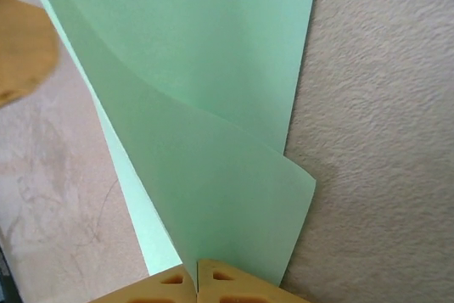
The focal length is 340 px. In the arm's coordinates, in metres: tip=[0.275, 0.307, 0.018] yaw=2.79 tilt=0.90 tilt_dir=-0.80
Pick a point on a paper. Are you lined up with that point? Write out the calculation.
Paper: pixel (185, 43)
Where the gripper would land, going straight down: (219, 268)
Error right in the image: about -0.003 m
Error up in the image: about 0.064 m
Image right, in the arm's axes = (cos(yaw), sin(yaw)) = (cos(2.79), sin(2.79)) = (-0.939, 0.344)
Image up, in the arm's axes = (-sin(yaw), cos(yaw)) = (-0.344, -0.939)
Move = error right * image right + error up * image up = -0.003 * (-0.939, 0.344) + 0.064 * (-0.344, -0.939) = (-0.019, -0.061) m
Goal = tip + move = (0.275, 0.307) + (-0.019, -0.061) = (0.256, 0.246) m
Length of the move = sqrt((-0.019)^2 + (-0.061)^2) = 0.064 m
Lined up (within 0.02 m)? 0.064 >= 0.02, so no
